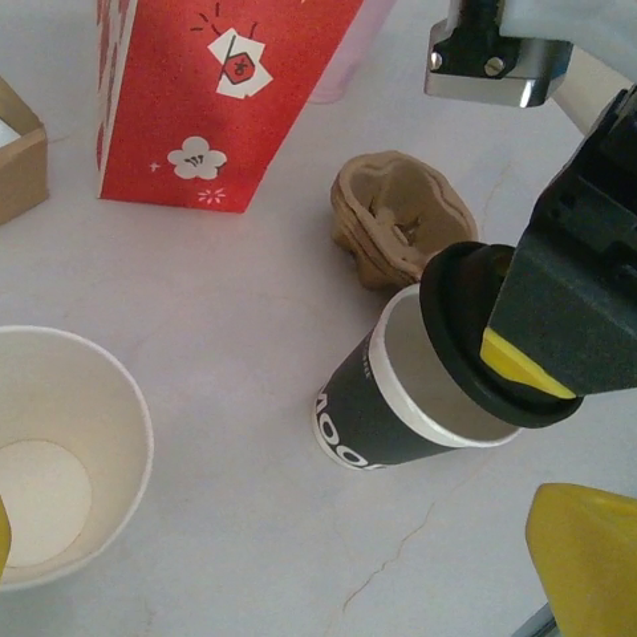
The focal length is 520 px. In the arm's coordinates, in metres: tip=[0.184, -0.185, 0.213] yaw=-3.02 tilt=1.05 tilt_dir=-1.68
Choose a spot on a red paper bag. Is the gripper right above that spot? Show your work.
Red paper bag: at (206, 80)
Going straight down, the gripper lands at: (118, 591)
Gap right in the picture ≈ -0.002 m
Gap up in the picture ≈ 0.241 m
Picture right, in the arm's axes = (cos(yaw), sin(yaw)) = (cos(-3.02), sin(-3.02)) = (-0.993, -0.121)
Picture up, in the arm's axes = (-sin(yaw), cos(yaw)) = (0.121, -0.993)
Move = gap right × picture right + gap up × picture up = -0.002 × (-0.993, -0.121) + 0.241 × (0.121, -0.993) = (0.031, -0.239) m
Goal = tip + move = (0.184, -0.185) + (0.031, -0.239) = (0.215, -0.424) m
Distance to move = √(0.031² + (-0.239)²) = 0.241 m
Lined up (within 0.02 m)? 0.241 ≥ 0.02, so no
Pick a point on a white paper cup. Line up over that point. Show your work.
White paper cup: at (28, 412)
Going straight down, the gripper lands at: (118, 591)
Gap right in the picture ≈ -0.057 m
Gap up in the picture ≈ 0.071 m
Picture right, in the arm's axes = (cos(yaw), sin(yaw)) = (cos(-3.02), sin(-3.02)) = (-0.993, -0.121)
Picture up, in the arm's axes = (-sin(yaw), cos(yaw)) = (0.121, -0.993)
Move = gap right × picture right + gap up × picture up = -0.057 × (-0.993, -0.121) + 0.071 × (0.121, -0.993) = (0.065, -0.064) m
Goal = tip + move = (0.184, -0.185) + (0.065, -0.064) = (0.249, -0.249) m
Distance to move = √(0.065² + (-0.064)²) = 0.091 m
Already lined up (within 0.02 m)? 0.091 ≥ 0.02, so no
